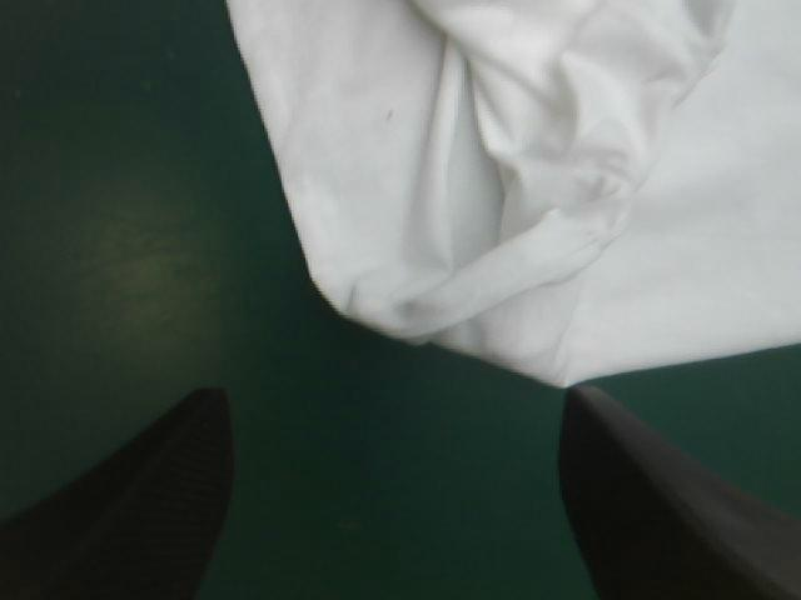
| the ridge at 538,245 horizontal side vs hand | right |
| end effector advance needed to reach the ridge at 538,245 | 10 cm |
